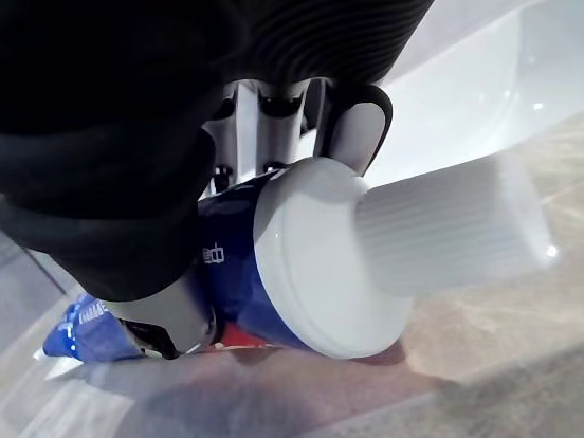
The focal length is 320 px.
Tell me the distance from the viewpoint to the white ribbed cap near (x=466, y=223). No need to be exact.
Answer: Maybe 7cm.
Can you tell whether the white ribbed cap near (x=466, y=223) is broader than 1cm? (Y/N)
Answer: Y
